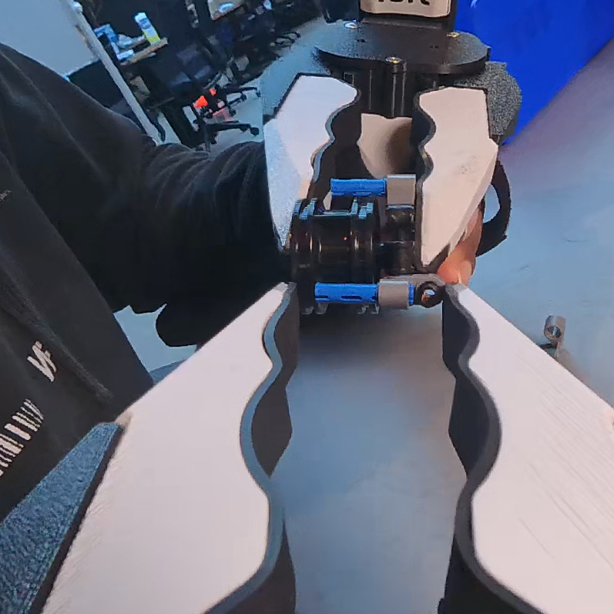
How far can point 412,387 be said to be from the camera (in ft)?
0.929

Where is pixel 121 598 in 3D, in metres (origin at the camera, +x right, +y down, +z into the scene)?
(-0.020, 0.032, 0.069)

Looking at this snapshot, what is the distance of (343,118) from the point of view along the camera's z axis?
8.85 inches

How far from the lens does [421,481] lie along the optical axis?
0.763 feet

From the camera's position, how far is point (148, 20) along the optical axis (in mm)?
4573

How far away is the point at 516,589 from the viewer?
65 mm

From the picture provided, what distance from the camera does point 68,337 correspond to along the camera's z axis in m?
0.317

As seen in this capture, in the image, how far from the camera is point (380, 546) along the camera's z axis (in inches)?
8.50

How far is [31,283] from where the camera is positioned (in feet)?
1.051

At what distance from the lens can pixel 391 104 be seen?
252mm
